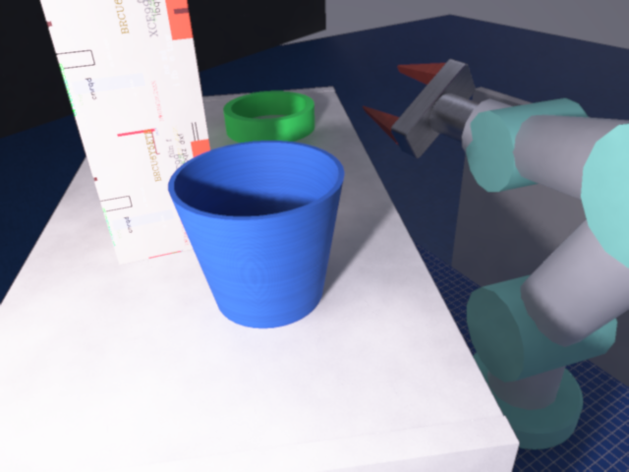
What distance is the spot at x=191, y=185 from the camera at in mm? Just the number.
Answer:
290
Range to the cup at pixel x=263, y=250 in mm? Just the number.
Answer:
248
Estimate depth: the spot at x=580, y=367. [mm] Just the number.
Answer:
681
Checking: how far is the cup at pixel x=263, y=250 from the spot at x=479, y=128 in mm? Just the number.
Answer:
493
